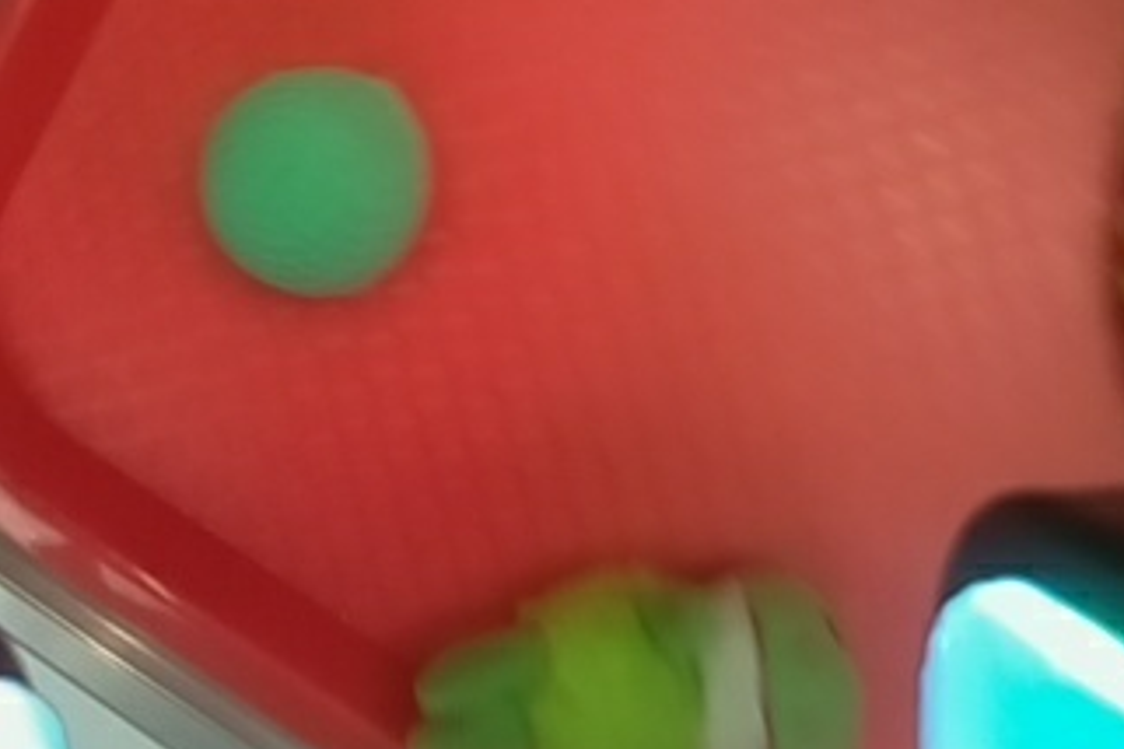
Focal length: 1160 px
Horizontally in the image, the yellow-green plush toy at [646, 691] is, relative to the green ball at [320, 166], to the right.
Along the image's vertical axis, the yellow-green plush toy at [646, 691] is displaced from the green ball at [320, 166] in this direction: down.
